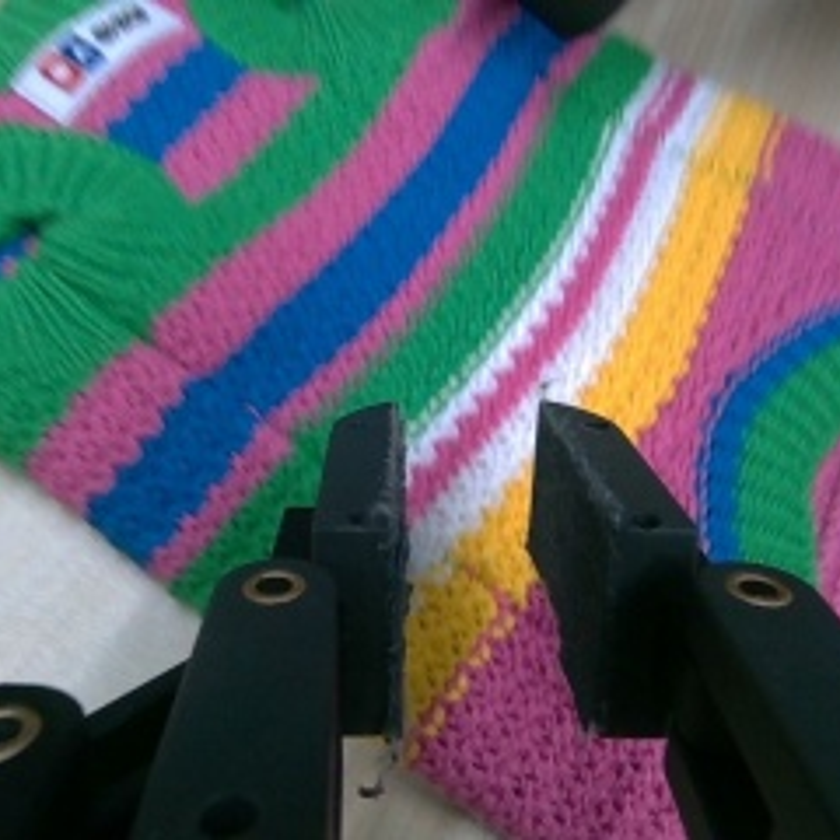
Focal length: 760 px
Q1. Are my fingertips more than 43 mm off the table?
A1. no

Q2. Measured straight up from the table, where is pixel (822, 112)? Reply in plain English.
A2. Measured up from the table, pixel (822, 112) is at 0 mm.

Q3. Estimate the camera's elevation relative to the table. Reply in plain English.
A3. The camera is 131 mm above the table.

